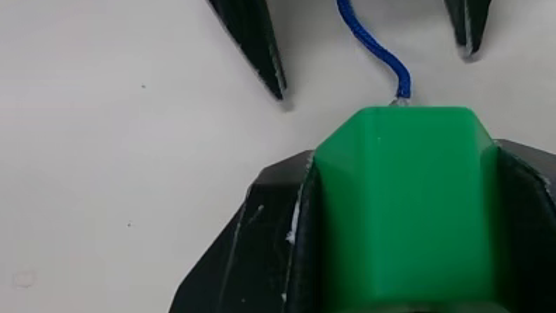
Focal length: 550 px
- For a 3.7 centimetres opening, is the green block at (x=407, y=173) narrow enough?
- Yes
